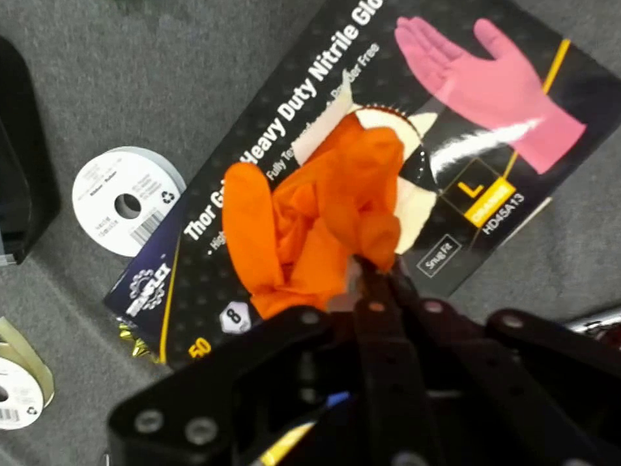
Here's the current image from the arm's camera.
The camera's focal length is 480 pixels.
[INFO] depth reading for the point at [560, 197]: 13.9 inches
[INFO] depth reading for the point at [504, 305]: 15.3 inches
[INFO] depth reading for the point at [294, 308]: 4.8 inches
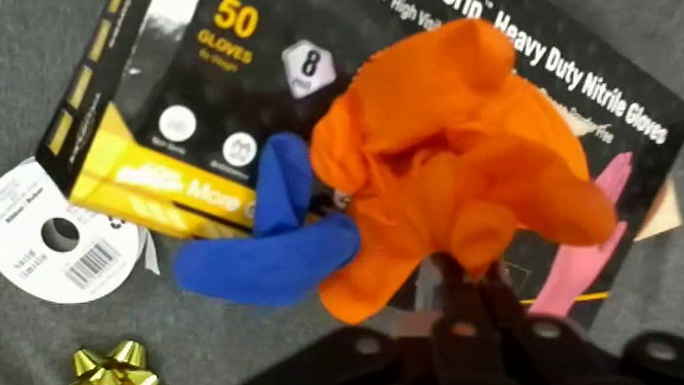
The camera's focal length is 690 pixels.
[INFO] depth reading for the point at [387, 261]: 7.1 inches
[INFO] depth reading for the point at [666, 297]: 15.9 inches
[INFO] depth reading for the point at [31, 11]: 13.7 inches
